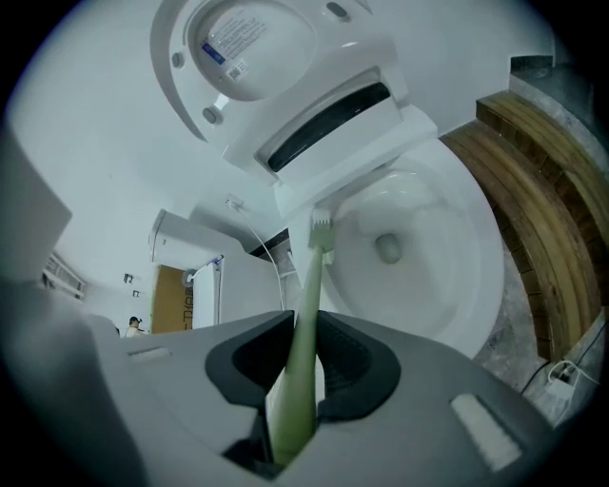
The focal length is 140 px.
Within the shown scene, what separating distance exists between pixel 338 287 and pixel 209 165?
0.586m

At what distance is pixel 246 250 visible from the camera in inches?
38.13

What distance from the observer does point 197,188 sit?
19.66 inches

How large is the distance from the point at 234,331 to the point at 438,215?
0.394 meters

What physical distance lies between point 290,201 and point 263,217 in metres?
0.439

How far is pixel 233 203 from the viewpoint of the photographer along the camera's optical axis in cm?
61.3

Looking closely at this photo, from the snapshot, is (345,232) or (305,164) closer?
(305,164)

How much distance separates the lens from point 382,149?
9.19 inches

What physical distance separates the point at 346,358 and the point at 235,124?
35.4 centimetres

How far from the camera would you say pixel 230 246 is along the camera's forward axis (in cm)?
65.4

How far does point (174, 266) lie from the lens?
0.614m

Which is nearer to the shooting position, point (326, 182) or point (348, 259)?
point (326, 182)

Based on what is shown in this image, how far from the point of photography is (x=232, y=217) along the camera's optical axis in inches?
26.96

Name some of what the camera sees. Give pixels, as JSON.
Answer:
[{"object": "pale-green toilet brush", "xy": [311, 279]}]

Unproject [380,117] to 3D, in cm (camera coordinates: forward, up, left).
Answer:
(20.3, 23.3, -13.7)

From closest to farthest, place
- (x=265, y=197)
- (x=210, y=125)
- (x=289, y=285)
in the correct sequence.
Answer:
(x=210, y=125)
(x=265, y=197)
(x=289, y=285)

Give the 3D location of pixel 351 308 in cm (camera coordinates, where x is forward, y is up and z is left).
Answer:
(26.7, -13.6, -8.9)

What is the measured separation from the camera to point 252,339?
6.1 cm
